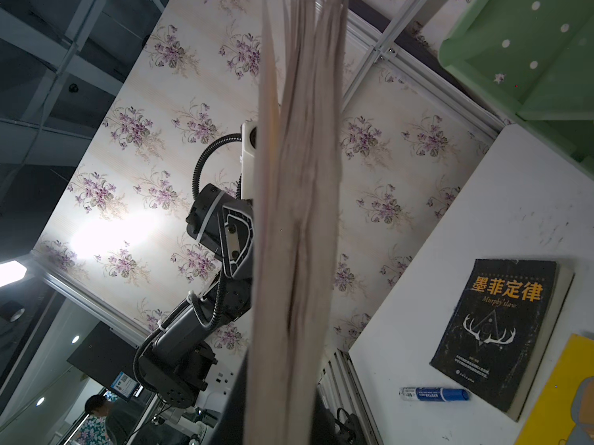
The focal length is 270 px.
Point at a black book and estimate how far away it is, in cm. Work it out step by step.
Position in the image: (497, 335)
Edge pixels: (473, 392), (525, 260)
Apparent size = √((525 − 473)² + (392 − 260)²) = 142 px
Real size ≈ 20.9 cm
Depth = focal length × real size ÷ apparent size = 270 × 20.9 ÷ 142 = 39.7 cm
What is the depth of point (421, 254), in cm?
70.9
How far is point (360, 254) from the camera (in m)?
0.80
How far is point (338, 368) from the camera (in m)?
0.75
